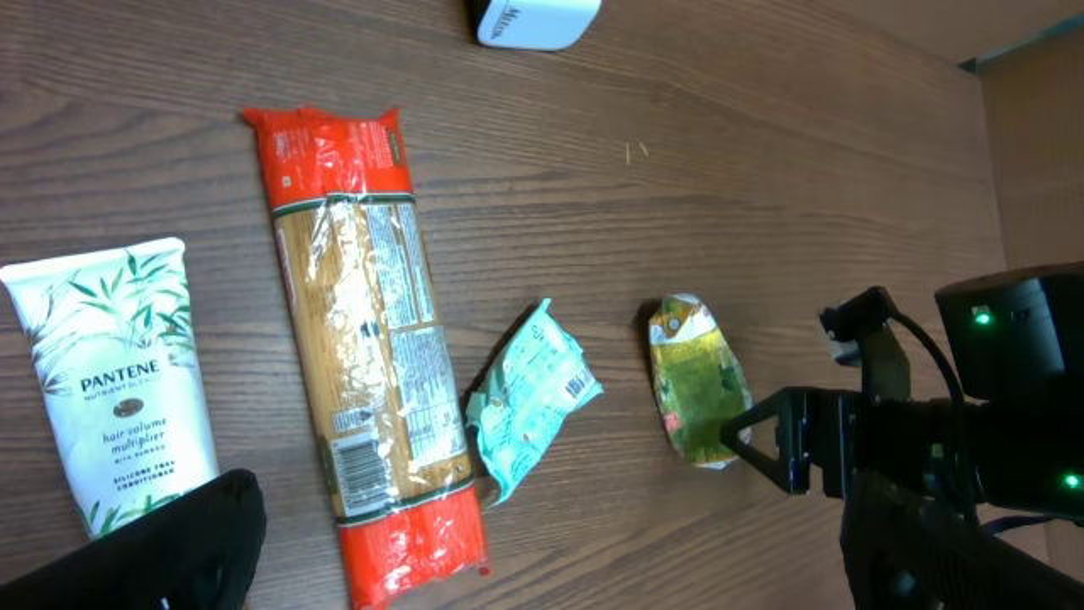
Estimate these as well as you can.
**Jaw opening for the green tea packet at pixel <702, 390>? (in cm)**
6.8 centimeters wide.

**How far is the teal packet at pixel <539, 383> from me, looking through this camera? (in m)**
The camera is 0.376 meters from the teal packet at pixel <539, 383>.

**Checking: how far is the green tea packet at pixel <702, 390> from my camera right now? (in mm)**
It's about 426 millimeters away.

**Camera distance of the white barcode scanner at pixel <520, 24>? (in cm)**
I'd say 39.8 centimeters.

